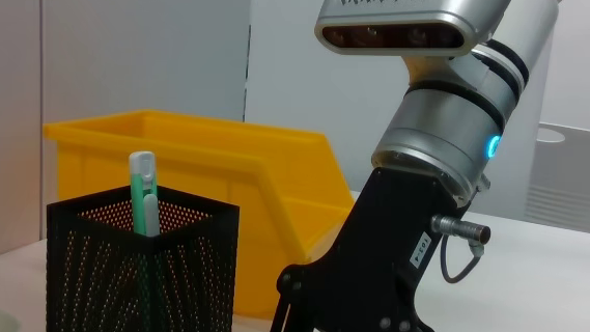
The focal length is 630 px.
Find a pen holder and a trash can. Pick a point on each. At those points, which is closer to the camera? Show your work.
Pen holder: pixel (138, 302), depth ≈ 29.7 cm
Trash can: pixel (239, 188), depth ≈ 43.1 cm
Depths: 29.7 < 43.1
Closer to the camera: pen holder
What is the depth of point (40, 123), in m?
0.565
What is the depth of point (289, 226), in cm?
42.1
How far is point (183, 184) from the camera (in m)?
0.450
